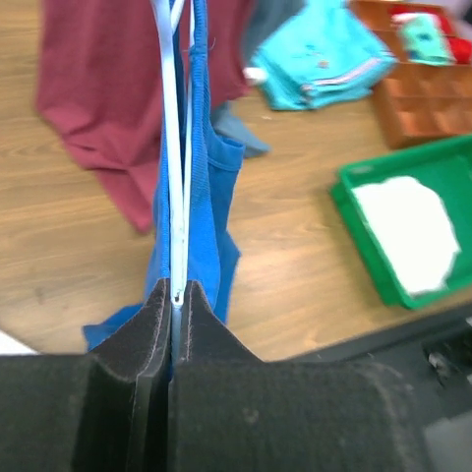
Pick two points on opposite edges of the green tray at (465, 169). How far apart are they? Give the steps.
Physical span: about 24.9 cm
Edges: (406, 149), (467, 285)
Apparent span = sqrt((467 - 406)^2 + (285 - 149)^2) = 149 px
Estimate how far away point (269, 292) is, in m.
0.584
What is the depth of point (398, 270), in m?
0.623
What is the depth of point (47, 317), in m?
0.502
